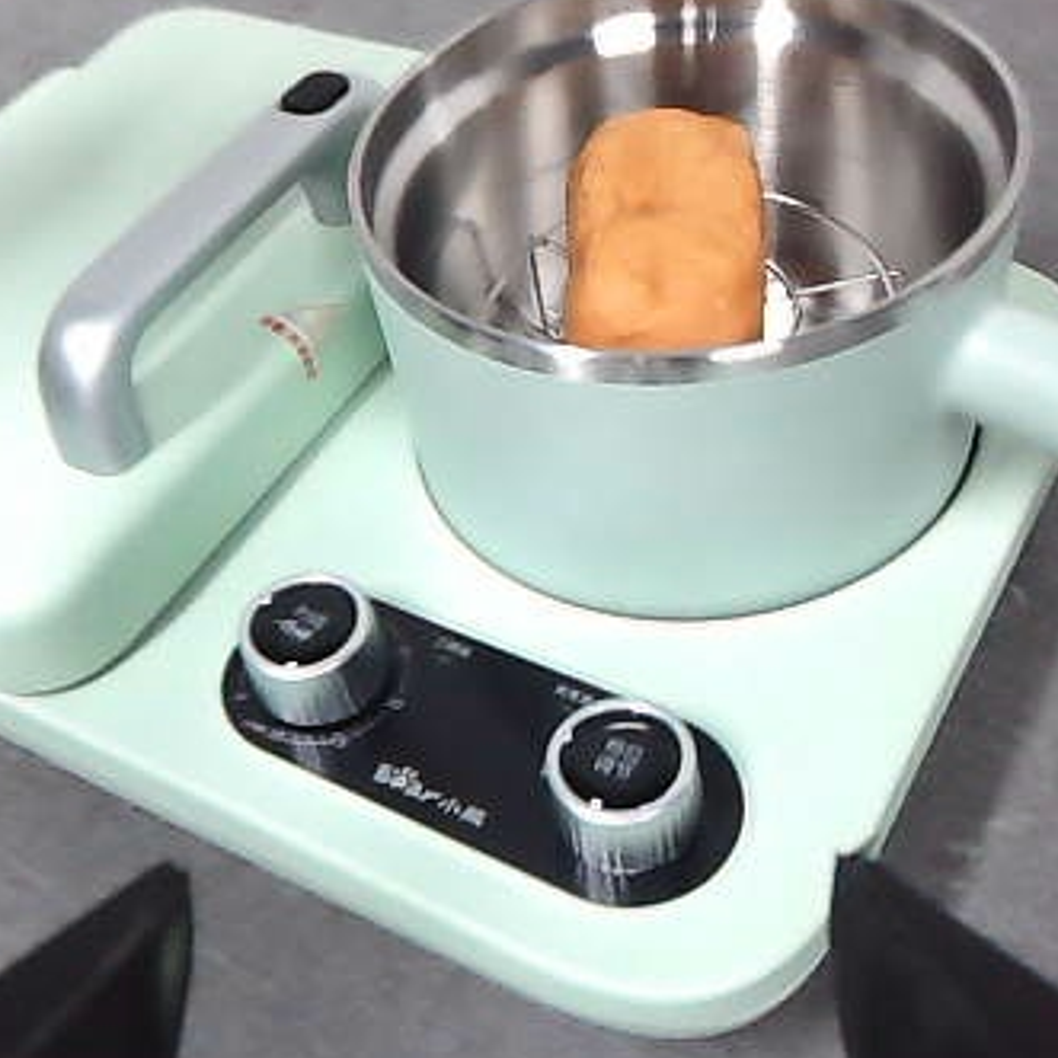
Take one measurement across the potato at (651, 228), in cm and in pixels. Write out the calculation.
Actual size ≈ 4.4 cm
Edge pixels: (570, 228), (765, 228)
Size in pixels = 765 − 570 = 195 px
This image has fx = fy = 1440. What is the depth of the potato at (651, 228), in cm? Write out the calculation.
Distance from the camera = focal length × actual size / size in pixels = 1440 × 4.4 / 195 = 32.5 cm
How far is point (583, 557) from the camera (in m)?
0.347
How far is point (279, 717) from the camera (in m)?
0.347
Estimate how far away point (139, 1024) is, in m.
0.108
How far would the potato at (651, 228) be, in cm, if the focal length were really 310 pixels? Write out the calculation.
Distance from the camera = focal length × actual size / size in pixels = 310 × 4.4 / 195 = 7.0 cm
